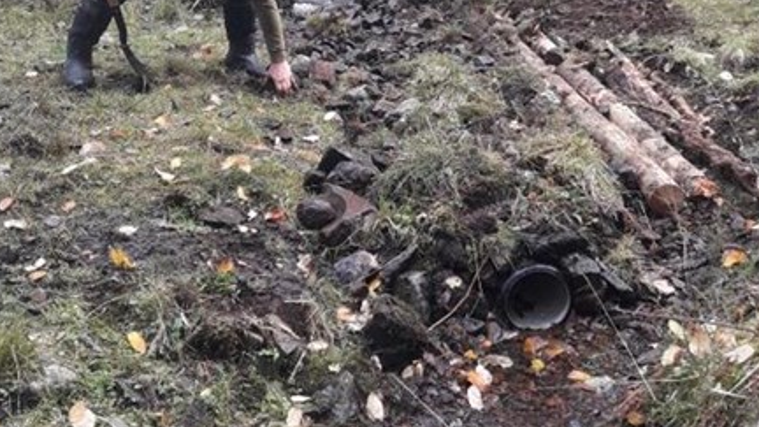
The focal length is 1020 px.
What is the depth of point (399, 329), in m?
4.113
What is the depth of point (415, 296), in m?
4.418
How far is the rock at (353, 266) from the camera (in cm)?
455.9
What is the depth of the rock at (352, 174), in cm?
510.9
